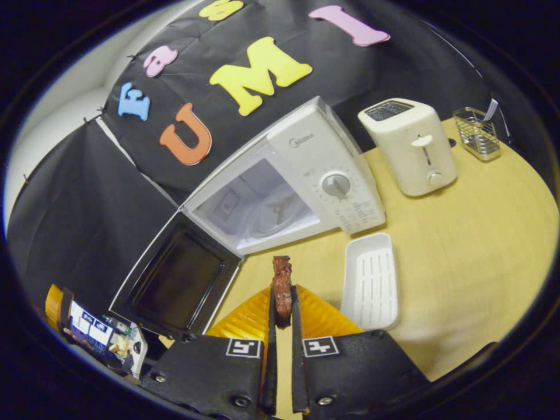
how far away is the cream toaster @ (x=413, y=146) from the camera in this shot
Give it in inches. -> 8.8
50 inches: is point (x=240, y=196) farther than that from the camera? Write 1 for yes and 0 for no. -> 0
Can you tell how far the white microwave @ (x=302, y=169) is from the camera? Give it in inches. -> 10.2
